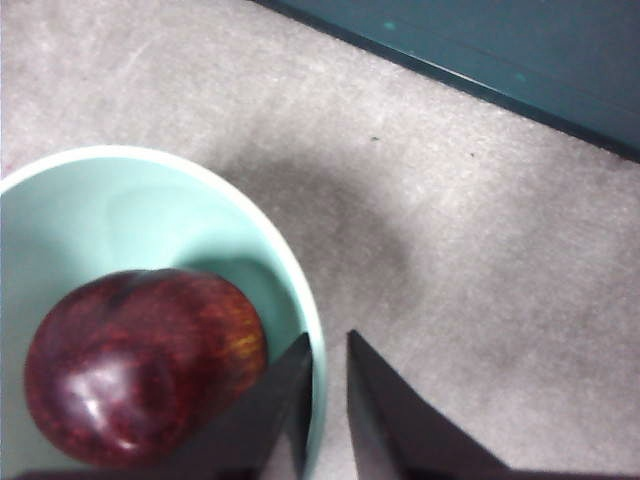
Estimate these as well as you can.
| point column 443, row 347 to the plum at column 141, row 365 straight line | 9.3 centimeters |
| the plum at column 141, row 365 z-depth | 11.1 centimeters |
| point column 272, row 163 minus point column 598, row 348 depth | 3.2 centimeters |
| more remote of point column 408, row 398 and point column 560, row 285 | Point column 560, row 285 |
| point column 403, row 387 camera range | 9.0 centimeters |
